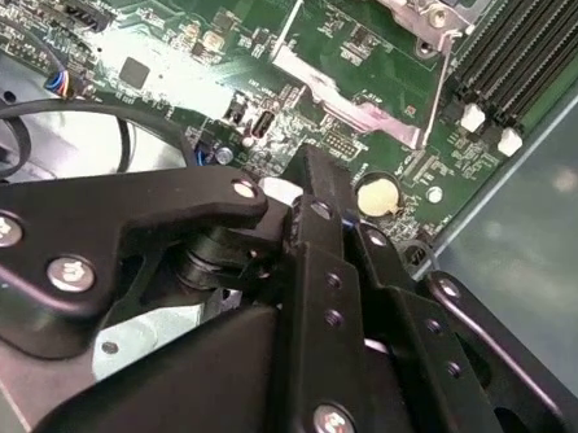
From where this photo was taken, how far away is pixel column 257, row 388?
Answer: 0.072 m
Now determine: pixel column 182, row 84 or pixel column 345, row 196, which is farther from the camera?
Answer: pixel column 182, row 84
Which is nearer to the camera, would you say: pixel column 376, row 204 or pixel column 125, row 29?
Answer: pixel column 125, row 29
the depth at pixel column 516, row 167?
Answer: 0.234 m
